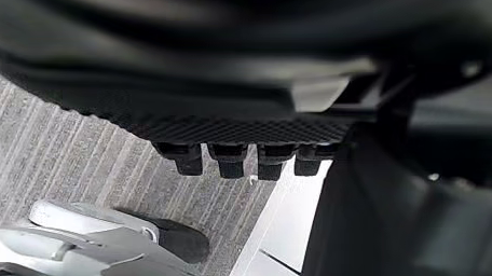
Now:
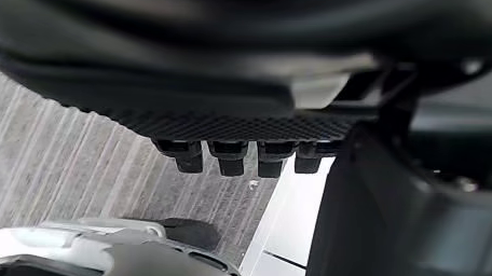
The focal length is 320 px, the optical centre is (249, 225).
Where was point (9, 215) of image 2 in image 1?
[3, 199]
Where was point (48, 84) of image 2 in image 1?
on the gripper
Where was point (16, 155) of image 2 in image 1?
[11, 139]
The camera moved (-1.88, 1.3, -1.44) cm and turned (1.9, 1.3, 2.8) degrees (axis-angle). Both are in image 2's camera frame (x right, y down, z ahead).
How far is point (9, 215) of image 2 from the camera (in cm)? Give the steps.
Same point in image 1: (3, 199)
Lens distortion: small
With the camera's turn undone = (3, 199) rotated by (-1.9, -1.3, -2.8) degrees = (-9, 222)
Shift in x = -9 - 9 = -18 px
Pixels from centre = -9 - 249 = -258 px
Depth = (focal length * move right - pixels from centre * move ahead) / shift = (320 * (-1.88) - (-258) * (-1.44)) / (-18) = (-601.6 - 371.52) / (-18) = -973.12 / (-18) = 54.1 cm
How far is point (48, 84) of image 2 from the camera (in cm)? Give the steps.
Same point in image 1: it moves with the camera, so can't triangulate
Depth: about 6.1 cm
